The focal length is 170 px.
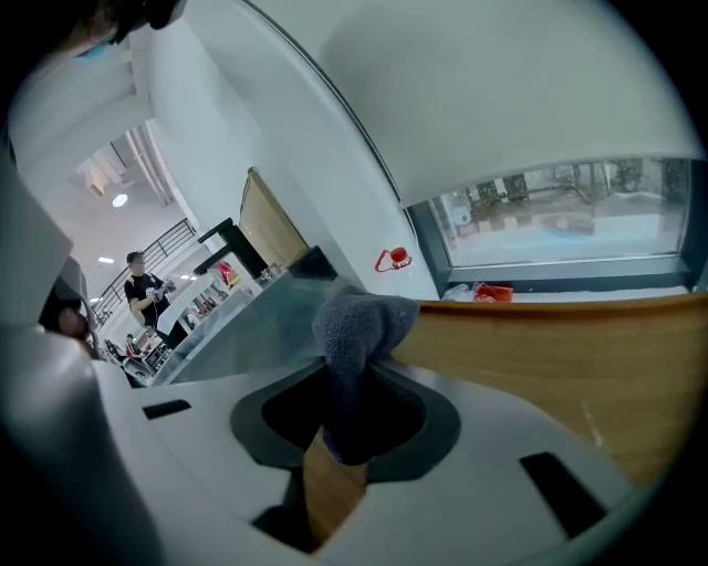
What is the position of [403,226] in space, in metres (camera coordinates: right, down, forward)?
(0.129, -0.137, 0.424)

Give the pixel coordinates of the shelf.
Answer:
(553, 355)

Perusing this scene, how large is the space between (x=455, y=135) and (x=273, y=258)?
0.566 meters

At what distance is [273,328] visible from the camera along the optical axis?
8.09 inches

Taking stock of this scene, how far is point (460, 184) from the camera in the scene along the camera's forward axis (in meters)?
0.273

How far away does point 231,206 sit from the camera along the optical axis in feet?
1.661

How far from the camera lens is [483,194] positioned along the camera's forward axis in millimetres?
518

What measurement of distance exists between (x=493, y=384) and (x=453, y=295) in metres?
0.438

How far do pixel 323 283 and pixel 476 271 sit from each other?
52.7 centimetres

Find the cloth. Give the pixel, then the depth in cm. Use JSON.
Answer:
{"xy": [360, 326], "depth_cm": 9.9}

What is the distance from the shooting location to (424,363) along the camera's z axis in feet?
0.535

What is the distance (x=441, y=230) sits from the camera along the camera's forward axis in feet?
1.735

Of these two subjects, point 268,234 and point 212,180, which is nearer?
point 268,234

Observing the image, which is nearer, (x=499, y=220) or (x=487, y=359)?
(x=487, y=359)

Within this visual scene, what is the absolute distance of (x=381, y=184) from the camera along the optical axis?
374mm

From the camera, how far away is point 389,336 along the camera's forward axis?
108 millimetres

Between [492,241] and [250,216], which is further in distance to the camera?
[492,241]

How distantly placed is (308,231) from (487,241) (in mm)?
712

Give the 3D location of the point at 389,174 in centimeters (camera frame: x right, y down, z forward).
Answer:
(8.4, -24.6, 35.5)
